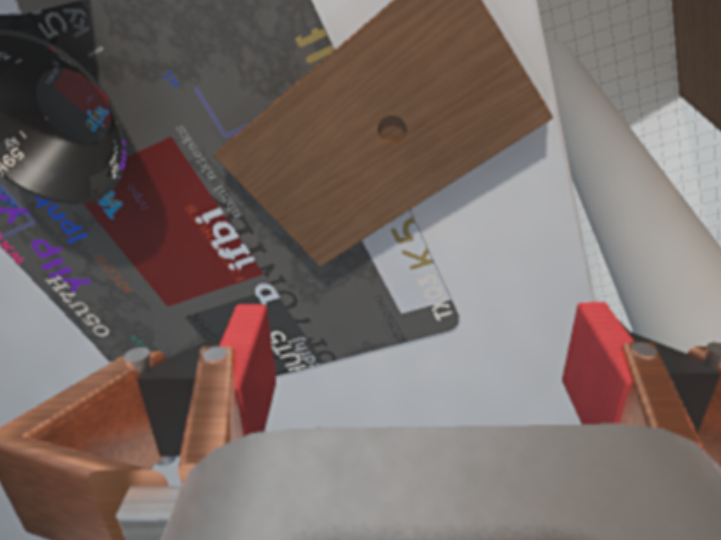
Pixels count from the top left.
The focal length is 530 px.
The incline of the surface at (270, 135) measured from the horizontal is 0°.
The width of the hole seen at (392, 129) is 14 millimeters.
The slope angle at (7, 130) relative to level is 53°.
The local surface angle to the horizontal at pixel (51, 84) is 0°.
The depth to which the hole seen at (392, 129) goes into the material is 4 millimeters.
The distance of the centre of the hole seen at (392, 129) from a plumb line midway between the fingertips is 23 millimeters.
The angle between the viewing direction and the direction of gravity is 35°.
